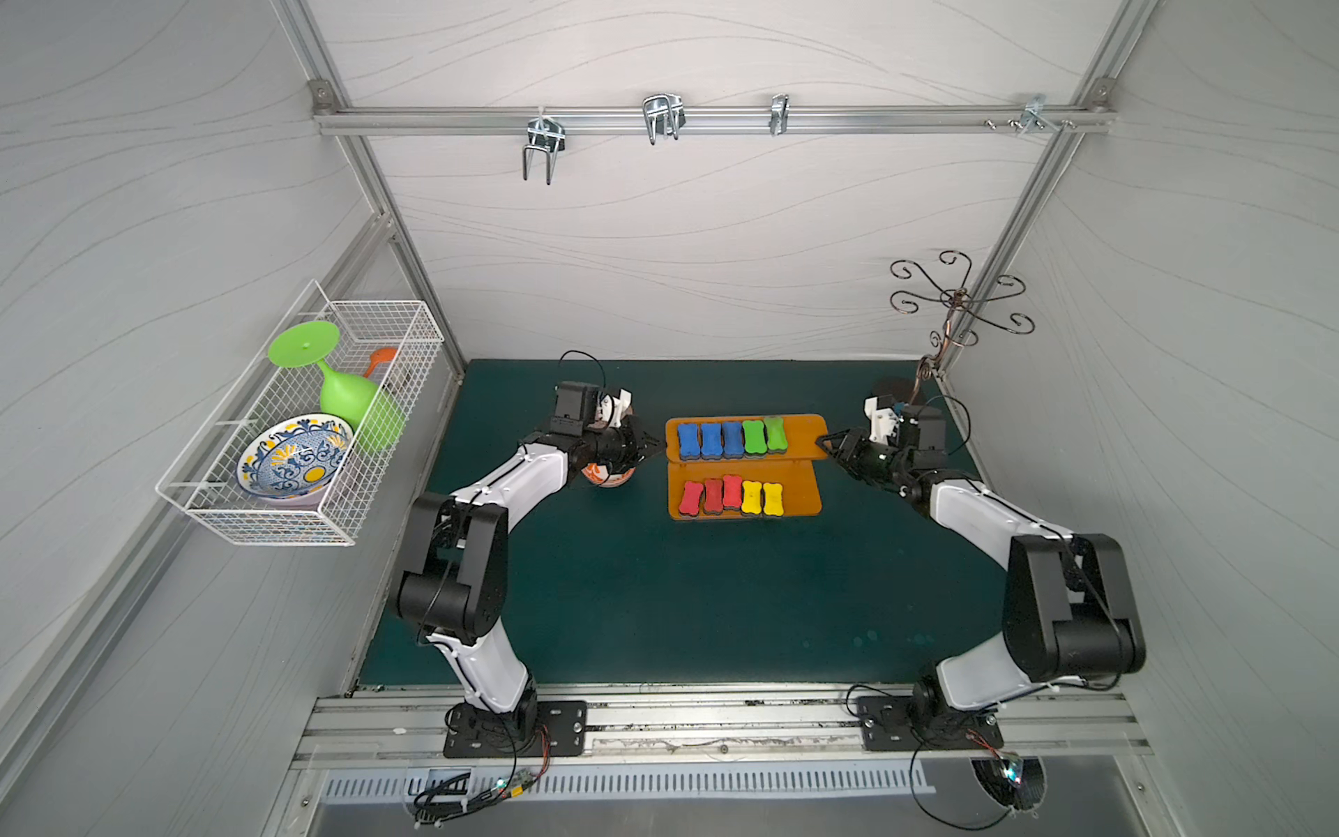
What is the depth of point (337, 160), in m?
0.849
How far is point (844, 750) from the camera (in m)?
0.747
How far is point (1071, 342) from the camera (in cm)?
87.3
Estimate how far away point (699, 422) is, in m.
0.916
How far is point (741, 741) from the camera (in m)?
0.747
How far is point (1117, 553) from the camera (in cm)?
47.4
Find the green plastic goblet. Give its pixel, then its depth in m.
(307, 344), 0.592 m
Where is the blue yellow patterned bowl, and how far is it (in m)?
(299, 457), 0.640 m
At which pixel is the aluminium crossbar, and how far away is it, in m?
(1019, 120), 0.794 m
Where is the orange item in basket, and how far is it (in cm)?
(379, 356), 78.3 cm
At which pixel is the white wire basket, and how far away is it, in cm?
(319, 431), 64.0 cm
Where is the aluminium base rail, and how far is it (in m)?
(624, 729), 0.767 m
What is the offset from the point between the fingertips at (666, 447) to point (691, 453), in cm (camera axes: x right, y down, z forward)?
4.4, 0.8, -2.8
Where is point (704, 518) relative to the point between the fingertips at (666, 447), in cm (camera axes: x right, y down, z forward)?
7.0, 14.0, 6.5
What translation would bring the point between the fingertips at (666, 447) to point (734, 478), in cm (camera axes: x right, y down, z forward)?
13.2, 6.8, 10.4
